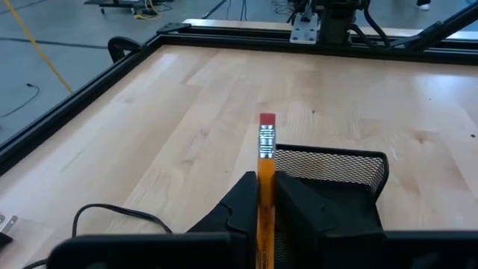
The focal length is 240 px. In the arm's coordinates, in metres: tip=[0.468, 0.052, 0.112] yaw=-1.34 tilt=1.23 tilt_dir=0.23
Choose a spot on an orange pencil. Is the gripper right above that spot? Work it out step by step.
Orange pencil: at (267, 168)
Spot straight below the gripper: (263, 179)
Gap right in the picture ≈ 0.001 m
Gap up in the picture ≈ -0.001 m
Picture right, in the arm's axes = (cos(yaw), sin(yaw)) = (cos(-1.34), sin(-1.34)) = (0.229, -0.973)
Picture up, in the arm's axes = (-sin(yaw), cos(yaw)) = (0.973, 0.229)
Move = gap right · picture right + gap up · picture up = 0.001 · (0.229, -0.973) + (-0.001) · (0.973, 0.229) = (-0.001, -0.001) m
New position = tip + move = (0.468, 0.052) + (-0.001, -0.001) = (0.467, 0.051) m
Length of the move = √((-0.001)² + (-0.001)²) = 0.001 m
Lined up (within 0.02 m)? 0.001 < 0.02, so yes
